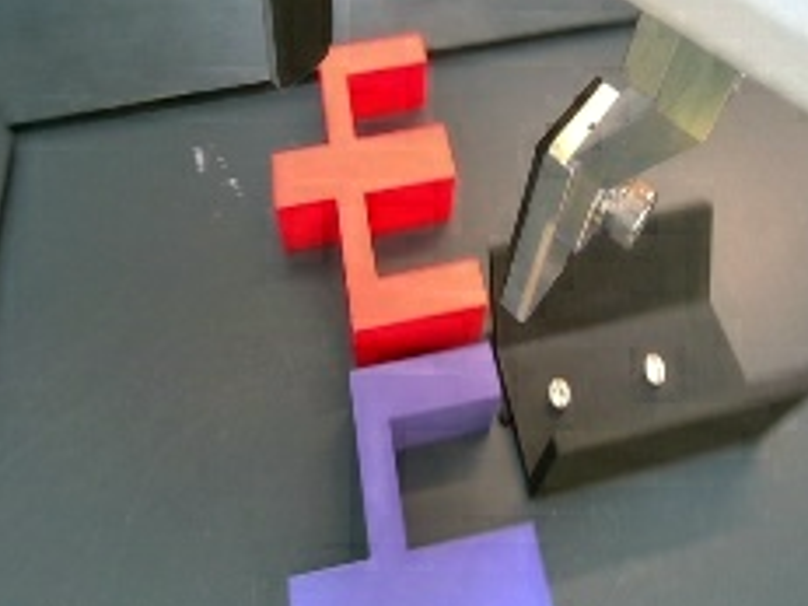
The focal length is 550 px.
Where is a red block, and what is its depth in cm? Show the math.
Position in the image: (351, 190)
Endpoints: (282, 224), (452, 182)
Span in the image = √((452 - 282)² + (224 - 182)²) = 175 px
True span ≈ 9.6 cm
Depth = focal length · true span / span in the image = 550 · 9.6 / 175 = 30.2 cm
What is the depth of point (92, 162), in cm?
35.1
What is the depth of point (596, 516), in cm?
25.3
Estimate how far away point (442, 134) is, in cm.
31.4
